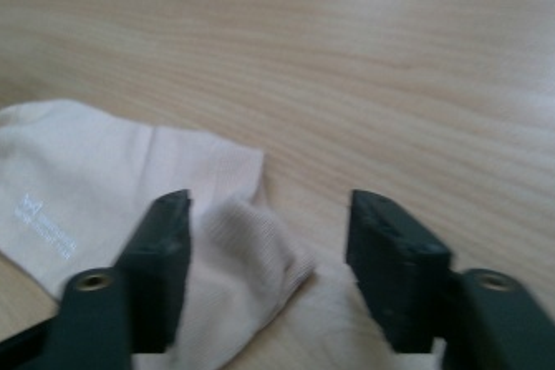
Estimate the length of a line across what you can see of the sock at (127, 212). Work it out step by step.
Real span ≈ 9.0 cm
Edges: (49, 292), (205, 133)
Span in the image = √((205 − 49)² + (292 − 133)²) = 223 px
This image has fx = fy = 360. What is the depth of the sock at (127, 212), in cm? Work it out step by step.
Distance from the camera = focal length × real span ÷ span in the image = 360 × 9.0 ÷ 223 = 14.5 cm
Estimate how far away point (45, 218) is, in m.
0.16
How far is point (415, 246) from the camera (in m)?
0.07
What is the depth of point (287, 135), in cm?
16.3
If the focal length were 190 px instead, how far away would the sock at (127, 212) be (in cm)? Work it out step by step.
Distance from the camera = focal length × real span ÷ span in the image = 190 × 9.0 ÷ 223 = 7.7 cm
